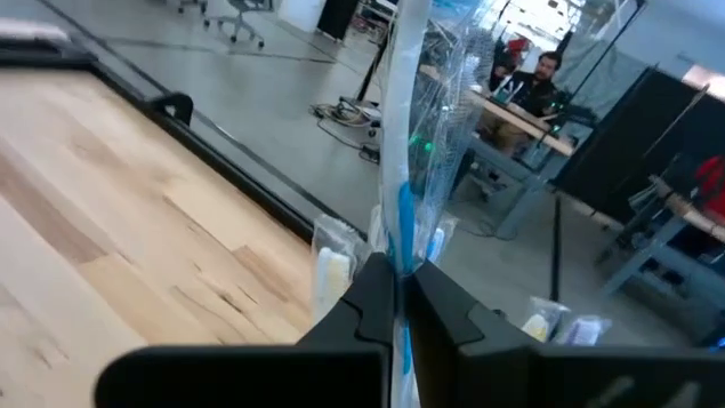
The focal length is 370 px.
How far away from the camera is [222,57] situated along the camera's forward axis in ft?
11.79

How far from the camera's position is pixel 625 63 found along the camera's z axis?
3.96 metres

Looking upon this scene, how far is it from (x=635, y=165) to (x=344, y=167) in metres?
3.56

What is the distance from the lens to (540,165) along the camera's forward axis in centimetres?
289.3

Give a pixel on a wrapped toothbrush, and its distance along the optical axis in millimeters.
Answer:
(400, 136), 92 millimeters

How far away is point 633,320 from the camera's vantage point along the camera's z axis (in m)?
2.78

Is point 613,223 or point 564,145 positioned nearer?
point 564,145

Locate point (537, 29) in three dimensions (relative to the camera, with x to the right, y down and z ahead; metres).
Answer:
(1.807, -1.806, 3.813)

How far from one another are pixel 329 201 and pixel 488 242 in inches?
51.27

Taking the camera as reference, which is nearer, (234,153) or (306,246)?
(306,246)

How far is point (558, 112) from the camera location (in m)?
2.92

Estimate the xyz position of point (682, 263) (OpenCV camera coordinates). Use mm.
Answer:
(2325, 432, 2666)

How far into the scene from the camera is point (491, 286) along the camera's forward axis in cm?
233.5

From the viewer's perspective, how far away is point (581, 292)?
2.82 m

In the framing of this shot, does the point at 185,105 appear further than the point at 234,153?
No

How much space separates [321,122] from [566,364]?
3.43 meters

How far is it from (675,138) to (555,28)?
70.64 inches

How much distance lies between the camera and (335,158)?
2881mm
